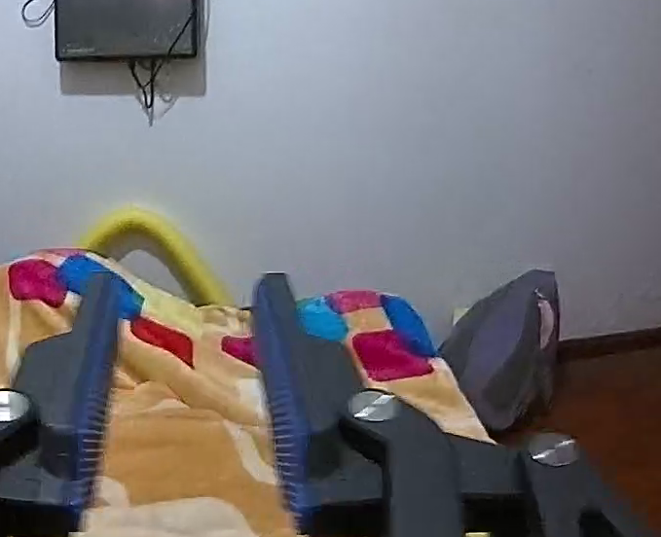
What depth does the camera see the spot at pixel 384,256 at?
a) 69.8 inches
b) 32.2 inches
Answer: a)
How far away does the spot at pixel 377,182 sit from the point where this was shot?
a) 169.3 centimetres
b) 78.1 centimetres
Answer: a)
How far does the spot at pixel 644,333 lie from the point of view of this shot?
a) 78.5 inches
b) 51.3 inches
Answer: a)
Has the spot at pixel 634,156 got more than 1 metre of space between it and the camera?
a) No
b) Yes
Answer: b)
